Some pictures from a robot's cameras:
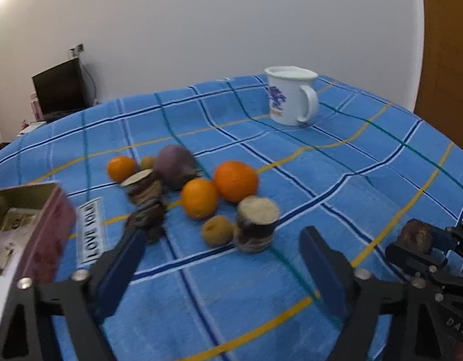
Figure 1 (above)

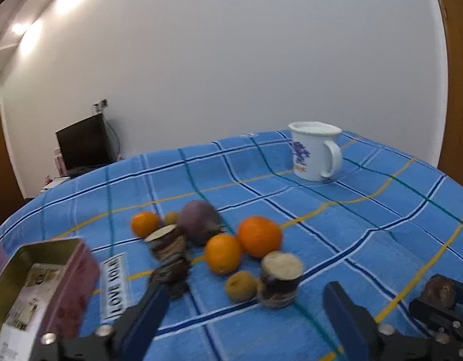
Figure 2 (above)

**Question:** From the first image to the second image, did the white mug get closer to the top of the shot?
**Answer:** No

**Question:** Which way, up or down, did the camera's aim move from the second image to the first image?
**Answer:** Down

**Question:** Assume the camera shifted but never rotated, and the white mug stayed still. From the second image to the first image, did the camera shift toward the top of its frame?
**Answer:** No

